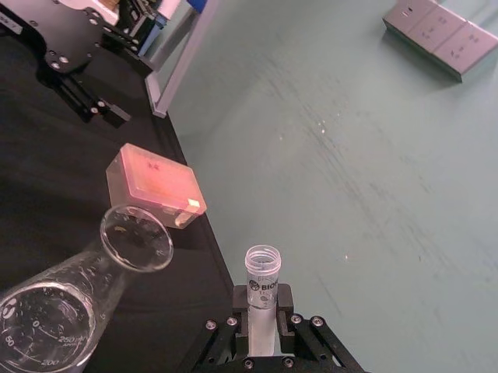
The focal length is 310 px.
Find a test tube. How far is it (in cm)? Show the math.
Position in the image: (260, 279)
Edge pixels: (247, 301), (276, 301)
Apparent span = 276 − 247 = 29 px
Physical span ≈ 1.4 cm
Distance from the camera = focal length × physical span ÷ apparent span = 310 × 1.4 ÷ 29 = 15.0 cm
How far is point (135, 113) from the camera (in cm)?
56.0
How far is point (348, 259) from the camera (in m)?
0.702
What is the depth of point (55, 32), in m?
0.253
